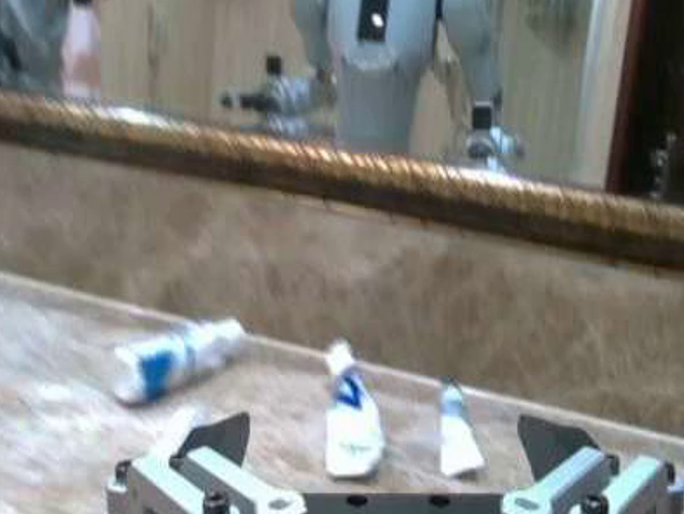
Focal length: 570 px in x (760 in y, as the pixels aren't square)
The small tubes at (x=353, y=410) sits 52.6 cm from the camera.
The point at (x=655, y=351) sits 56.7 cm from the camera.
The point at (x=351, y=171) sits 60.0 cm from the camera.
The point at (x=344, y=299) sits 63.2 cm from the camera.
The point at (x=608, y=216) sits 54.6 cm from the camera.
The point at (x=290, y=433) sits 50.0 cm from the camera.
